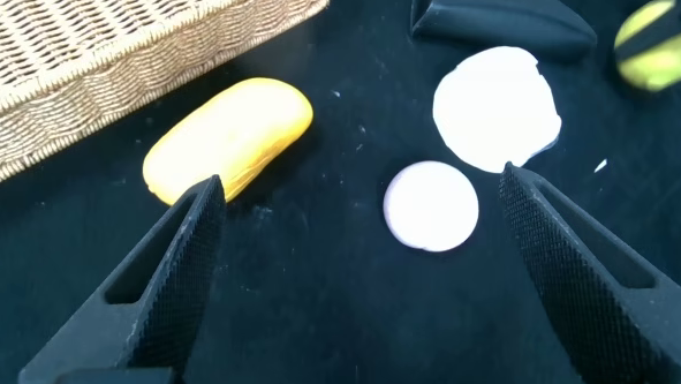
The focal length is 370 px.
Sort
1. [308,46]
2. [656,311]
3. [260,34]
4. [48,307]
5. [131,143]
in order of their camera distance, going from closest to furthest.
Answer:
[656,311] < [48,307] < [131,143] < [260,34] < [308,46]

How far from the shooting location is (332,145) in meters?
0.298

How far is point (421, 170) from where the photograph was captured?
27.3 centimetres

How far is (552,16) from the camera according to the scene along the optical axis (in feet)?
1.140

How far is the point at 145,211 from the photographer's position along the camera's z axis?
0.251 meters

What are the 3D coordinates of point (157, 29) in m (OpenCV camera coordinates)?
(-0.111, -0.098, 0.221)

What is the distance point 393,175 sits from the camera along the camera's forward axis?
0.304 meters

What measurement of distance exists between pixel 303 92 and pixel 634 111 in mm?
348

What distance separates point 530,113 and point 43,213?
0.369 m

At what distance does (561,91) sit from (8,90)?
0.439 metres

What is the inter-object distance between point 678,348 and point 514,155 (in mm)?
262

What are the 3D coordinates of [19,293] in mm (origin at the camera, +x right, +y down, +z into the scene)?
(-197, 62, 221)

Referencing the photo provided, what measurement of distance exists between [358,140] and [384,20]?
124 millimetres

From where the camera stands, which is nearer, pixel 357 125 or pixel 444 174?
pixel 444 174

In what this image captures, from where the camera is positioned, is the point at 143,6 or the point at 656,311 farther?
the point at 143,6

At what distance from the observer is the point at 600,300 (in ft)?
0.265

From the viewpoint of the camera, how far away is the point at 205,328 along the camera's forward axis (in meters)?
0.241

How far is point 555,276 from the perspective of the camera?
97 millimetres

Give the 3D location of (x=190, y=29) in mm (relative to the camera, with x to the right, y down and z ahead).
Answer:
(-97, -105, 238)

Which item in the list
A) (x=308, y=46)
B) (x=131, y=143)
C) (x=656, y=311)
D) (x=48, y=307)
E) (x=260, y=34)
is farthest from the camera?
(x=308, y=46)

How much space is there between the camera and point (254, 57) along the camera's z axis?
301 mm

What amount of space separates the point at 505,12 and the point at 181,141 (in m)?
0.297

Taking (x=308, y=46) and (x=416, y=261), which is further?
(x=308, y=46)
